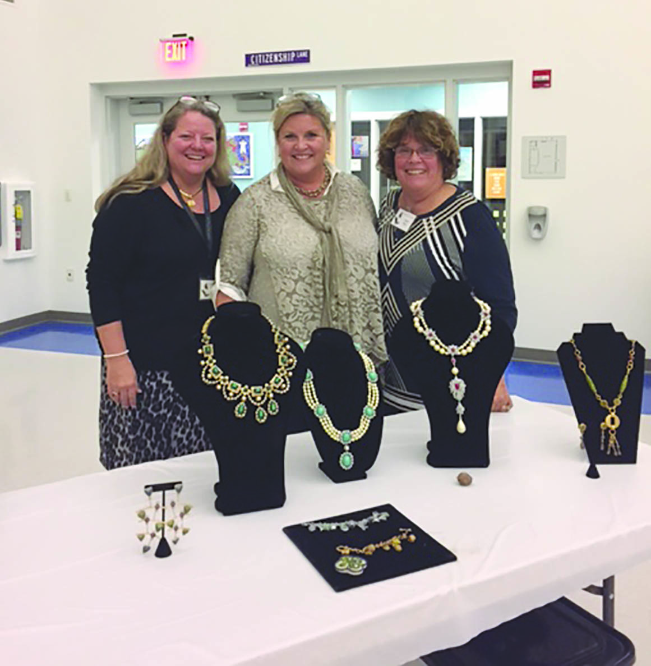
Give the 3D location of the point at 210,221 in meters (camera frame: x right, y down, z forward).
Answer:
(-0.32, -0.31, 2.07)

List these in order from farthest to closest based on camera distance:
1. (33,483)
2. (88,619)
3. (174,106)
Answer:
1. (33,483)
2. (174,106)
3. (88,619)

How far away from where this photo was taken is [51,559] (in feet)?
3.91

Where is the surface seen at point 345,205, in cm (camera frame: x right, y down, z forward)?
(5, -35, 203)

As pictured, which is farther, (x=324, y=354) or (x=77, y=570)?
(x=324, y=354)

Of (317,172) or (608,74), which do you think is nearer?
(317,172)

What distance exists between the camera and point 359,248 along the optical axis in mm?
1980

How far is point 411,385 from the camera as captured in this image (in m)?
1.94

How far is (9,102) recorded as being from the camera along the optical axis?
6.16 m

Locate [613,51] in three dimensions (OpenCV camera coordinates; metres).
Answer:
(1.84, -1.80, 4.75)

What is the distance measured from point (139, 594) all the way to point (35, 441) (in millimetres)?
2744

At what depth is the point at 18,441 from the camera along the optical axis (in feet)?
11.7

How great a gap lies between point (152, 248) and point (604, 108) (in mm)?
3866

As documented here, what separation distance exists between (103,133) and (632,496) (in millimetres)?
6104

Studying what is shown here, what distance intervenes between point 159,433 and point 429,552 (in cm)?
106

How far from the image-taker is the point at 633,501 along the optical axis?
140 centimetres

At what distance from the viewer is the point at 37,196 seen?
258 inches

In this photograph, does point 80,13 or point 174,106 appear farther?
point 80,13

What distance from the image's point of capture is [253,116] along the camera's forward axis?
20.1 feet

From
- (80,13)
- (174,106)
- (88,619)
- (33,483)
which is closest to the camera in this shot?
(88,619)

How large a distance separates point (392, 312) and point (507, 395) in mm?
371

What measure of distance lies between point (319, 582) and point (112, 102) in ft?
20.4

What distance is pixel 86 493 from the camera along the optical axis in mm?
1429
